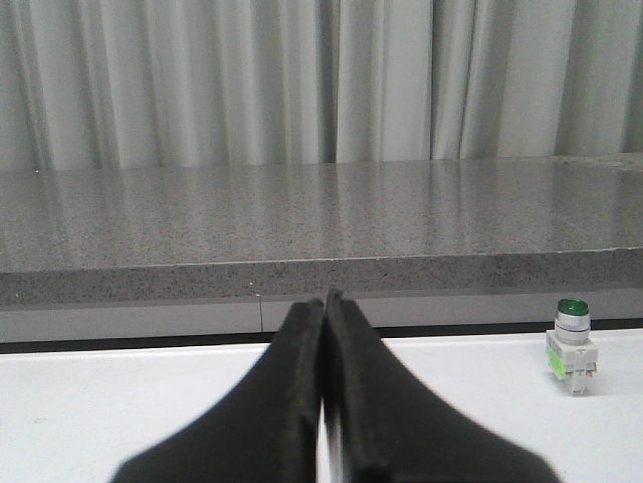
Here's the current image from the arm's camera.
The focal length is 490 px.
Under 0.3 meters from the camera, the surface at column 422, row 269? No
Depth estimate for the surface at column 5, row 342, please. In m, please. About 0.546 meters
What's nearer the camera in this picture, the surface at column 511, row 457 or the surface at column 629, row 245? The surface at column 511, row 457
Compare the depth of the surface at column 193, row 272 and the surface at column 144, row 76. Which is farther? The surface at column 144, row 76
